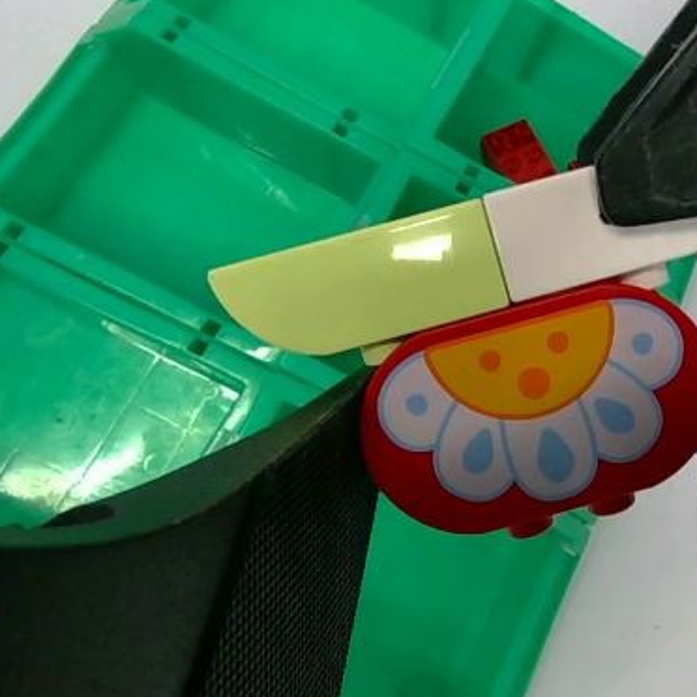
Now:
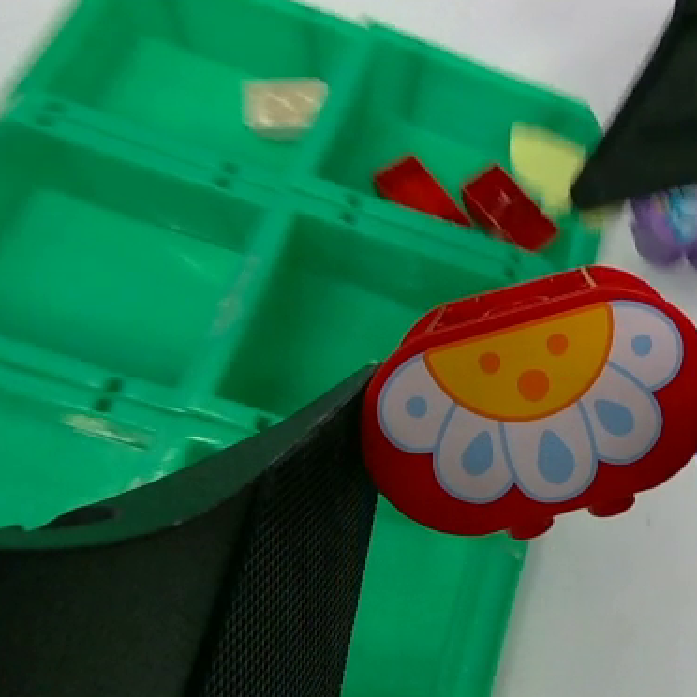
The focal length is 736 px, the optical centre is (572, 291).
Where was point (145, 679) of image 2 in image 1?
on the gripper
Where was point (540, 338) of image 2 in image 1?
moved
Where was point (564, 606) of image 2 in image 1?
[606, 605]
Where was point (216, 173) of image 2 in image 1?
[336, 119]
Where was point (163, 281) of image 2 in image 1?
[258, 213]
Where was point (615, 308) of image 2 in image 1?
moved
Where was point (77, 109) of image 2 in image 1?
[203, 27]
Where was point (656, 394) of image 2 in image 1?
moved
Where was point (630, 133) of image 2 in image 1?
moved
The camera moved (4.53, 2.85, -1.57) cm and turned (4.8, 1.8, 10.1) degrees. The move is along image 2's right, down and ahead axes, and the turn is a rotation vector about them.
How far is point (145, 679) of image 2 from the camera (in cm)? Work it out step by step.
Match in image 1: it moves with the camera, so can't triangulate
Depth by eye ≈ 6.5 cm
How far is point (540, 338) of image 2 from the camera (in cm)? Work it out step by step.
Match in image 1: it moved, so can't triangulate
Depth by eye ≈ 12.5 cm
